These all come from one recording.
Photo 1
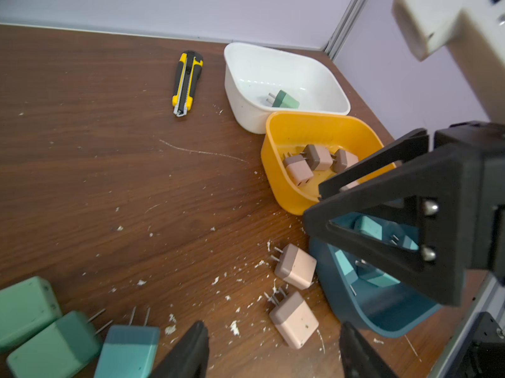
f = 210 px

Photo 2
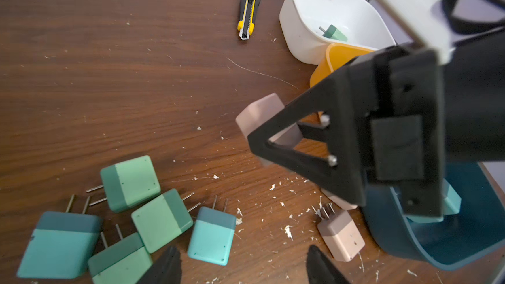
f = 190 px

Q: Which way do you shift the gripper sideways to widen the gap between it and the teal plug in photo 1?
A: Right
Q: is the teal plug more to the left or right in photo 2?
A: Left
